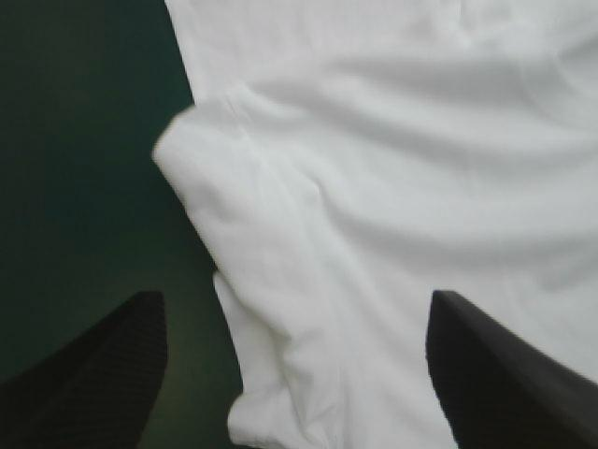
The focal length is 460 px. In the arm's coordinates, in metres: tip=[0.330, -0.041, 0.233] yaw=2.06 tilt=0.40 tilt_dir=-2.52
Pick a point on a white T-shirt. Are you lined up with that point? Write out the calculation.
White T-shirt: pixel (366, 177)
Where the gripper would land: (313, 262)
Gap right in the picture ≈ 0.034 m
Gap up in the picture ≈ 0.051 m
Picture right, in the arm's axes = (cos(yaw), sin(yaw)) = (cos(2.06), sin(2.06)) = (-0.470, 0.883)
Picture up, in the arm's axes = (-sin(yaw), cos(yaw)) = (-0.883, -0.470)
Move = gap right × picture right + gap up × picture up = 0.034 × (-0.470, 0.883) + 0.051 × (-0.883, -0.470) = (-0.061, 0.006) m
Goal = tip + move = (0.330, -0.041) + (-0.061, 0.006) = (0.269, -0.035) m
Length of the move = √((-0.061)² + 0.006²) = 0.061 m
Lined up (within 0.02 m)? 0.061 ≥ 0.02, so no
